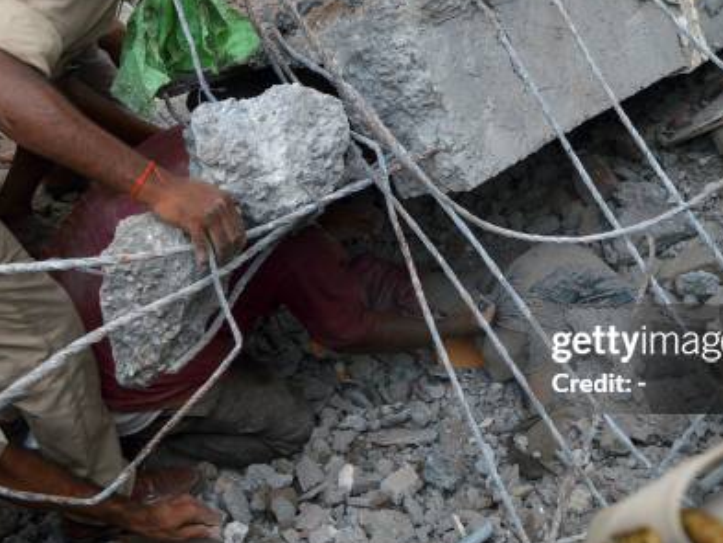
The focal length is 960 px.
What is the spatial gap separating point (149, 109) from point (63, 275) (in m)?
0.50

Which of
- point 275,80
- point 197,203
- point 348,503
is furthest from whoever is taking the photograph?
point 275,80

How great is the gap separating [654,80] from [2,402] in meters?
2.15

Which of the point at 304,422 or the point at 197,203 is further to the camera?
the point at 304,422

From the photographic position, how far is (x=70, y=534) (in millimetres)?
2621

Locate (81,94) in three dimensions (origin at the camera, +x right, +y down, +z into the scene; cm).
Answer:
(-86, -54, 300)

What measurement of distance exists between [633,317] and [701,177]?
821 millimetres

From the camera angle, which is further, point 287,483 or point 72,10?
point 287,483

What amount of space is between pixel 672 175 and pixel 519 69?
0.98m

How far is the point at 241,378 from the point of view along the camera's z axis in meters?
2.75

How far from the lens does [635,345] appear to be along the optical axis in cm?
275

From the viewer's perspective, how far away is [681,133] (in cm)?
331

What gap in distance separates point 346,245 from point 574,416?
3.19 ft

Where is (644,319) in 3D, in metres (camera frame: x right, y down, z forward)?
(0.82, 0.14, 2.75)

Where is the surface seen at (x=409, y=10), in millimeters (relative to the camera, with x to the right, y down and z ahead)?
(125, -685, 2500)

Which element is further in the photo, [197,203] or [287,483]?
[287,483]

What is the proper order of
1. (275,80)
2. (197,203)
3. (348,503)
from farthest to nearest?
(275,80), (348,503), (197,203)

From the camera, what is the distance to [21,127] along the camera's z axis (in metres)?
2.08

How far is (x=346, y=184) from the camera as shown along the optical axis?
100 inches

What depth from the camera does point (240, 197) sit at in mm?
2221

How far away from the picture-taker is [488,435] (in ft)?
8.81

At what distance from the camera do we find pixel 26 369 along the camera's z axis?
7.96 ft

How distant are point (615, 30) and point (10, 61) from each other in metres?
1.74
